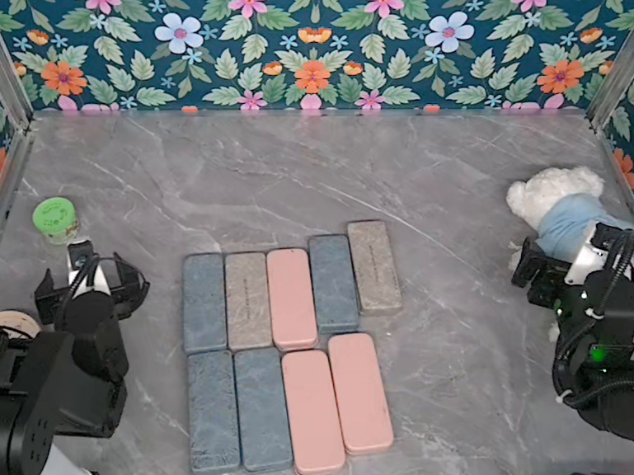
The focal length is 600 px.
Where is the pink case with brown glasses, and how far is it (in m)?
(290, 282), 0.953 m
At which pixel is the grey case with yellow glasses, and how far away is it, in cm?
(260, 376), 85.8 cm
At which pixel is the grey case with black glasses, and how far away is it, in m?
(246, 273), 0.960 m
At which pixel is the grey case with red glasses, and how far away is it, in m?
(204, 303), 0.929 m
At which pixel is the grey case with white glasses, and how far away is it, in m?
(214, 444), 0.802 m
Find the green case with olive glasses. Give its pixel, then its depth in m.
(332, 281), 0.948 m
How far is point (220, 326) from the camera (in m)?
0.906
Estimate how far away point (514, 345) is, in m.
0.919
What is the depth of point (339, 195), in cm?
109.6
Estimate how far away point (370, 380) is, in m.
0.858
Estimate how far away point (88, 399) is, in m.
0.648
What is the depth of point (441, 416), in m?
0.858
